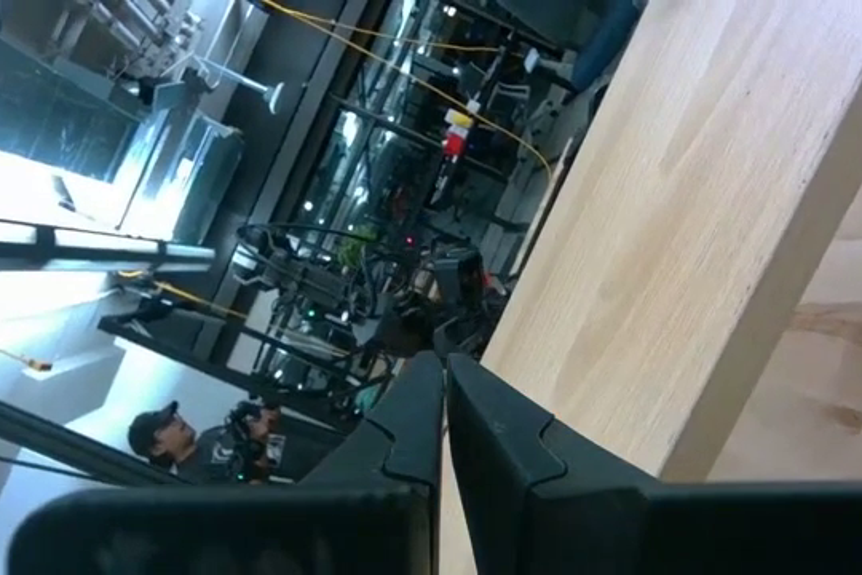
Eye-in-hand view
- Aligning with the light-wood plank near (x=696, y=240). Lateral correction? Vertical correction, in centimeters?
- 7.6 cm right / 1.4 cm up
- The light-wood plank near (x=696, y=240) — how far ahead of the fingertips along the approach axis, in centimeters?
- about 5.3 cm
